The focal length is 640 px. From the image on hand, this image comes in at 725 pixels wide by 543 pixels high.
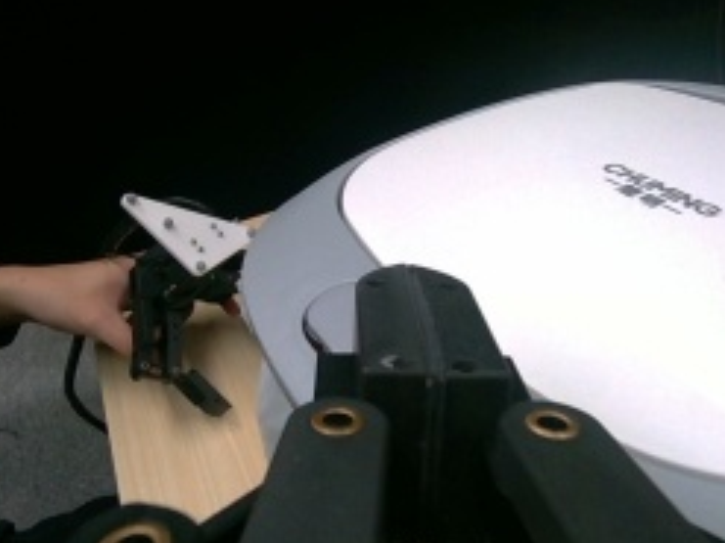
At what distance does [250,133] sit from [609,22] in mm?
483

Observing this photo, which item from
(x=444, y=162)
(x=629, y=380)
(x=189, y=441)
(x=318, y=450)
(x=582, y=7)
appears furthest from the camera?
(x=582, y=7)

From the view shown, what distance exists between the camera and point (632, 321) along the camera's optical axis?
14.0 centimetres

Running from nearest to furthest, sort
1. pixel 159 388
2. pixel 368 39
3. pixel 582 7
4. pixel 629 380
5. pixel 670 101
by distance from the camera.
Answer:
1. pixel 629 380
2. pixel 670 101
3. pixel 159 388
4. pixel 368 39
5. pixel 582 7

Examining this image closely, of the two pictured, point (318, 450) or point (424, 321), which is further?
point (424, 321)

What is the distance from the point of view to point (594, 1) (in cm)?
80.4

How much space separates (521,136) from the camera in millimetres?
215

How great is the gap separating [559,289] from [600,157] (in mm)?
68

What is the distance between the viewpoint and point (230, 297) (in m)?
0.52

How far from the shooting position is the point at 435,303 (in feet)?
0.32

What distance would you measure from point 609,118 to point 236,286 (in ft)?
1.13

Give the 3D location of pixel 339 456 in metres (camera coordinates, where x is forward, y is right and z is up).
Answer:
(0.064, -0.002, -0.019)

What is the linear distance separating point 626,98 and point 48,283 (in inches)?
15.89

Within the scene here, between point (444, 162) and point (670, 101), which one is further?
point (670, 101)

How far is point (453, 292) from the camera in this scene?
4.14 inches

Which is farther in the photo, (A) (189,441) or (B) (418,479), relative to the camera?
(A) (189,441)

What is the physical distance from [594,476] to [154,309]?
42.0cm

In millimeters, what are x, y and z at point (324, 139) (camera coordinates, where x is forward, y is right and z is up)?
(775, -47, 160)

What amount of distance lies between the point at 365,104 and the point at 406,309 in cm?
70.8

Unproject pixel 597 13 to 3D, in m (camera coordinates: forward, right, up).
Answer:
(0.813, 0.297, 0.327)

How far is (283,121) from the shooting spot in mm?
745

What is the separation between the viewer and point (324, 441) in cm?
6.6

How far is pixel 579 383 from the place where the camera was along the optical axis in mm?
128
